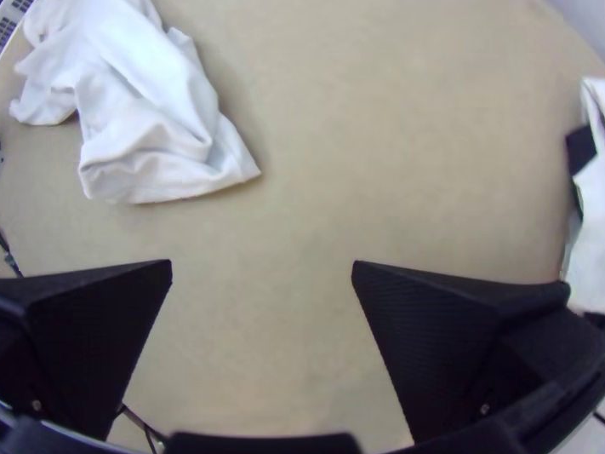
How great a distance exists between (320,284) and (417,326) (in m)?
0.169

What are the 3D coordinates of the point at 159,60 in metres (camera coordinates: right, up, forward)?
(-0.124, 0.146, 0.205)

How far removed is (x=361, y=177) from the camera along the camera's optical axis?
235 millimetres

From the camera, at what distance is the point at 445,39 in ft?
0.729

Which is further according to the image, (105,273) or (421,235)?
(421,235)

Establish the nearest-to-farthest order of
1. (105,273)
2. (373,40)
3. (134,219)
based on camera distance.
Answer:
1. (105,273)
2. (373,40)
3. (134,219)

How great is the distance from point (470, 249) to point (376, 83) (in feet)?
0.551

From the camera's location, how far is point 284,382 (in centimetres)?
24.3

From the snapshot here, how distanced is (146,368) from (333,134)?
304 millimetres

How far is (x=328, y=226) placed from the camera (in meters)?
0.238

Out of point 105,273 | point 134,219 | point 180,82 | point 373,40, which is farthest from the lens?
point 134,219

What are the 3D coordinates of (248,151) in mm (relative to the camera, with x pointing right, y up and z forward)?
(-46, 65, 243)

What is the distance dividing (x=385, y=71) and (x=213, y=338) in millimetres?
291

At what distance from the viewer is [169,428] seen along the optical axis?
25.8 cm

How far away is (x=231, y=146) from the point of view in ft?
0.713

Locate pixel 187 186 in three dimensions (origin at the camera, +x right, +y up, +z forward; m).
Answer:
(-0.094, 0.032, 0.226)

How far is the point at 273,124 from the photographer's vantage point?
0.790 feet

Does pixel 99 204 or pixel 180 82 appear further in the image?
pixel 99 204

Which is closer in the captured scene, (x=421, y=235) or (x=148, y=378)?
(x=421, y=235)

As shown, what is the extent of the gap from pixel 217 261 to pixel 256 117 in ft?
0.435

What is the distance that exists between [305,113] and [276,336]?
19.5 centimetres

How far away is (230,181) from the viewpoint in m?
0.226

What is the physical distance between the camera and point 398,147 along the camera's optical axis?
0.757 feet
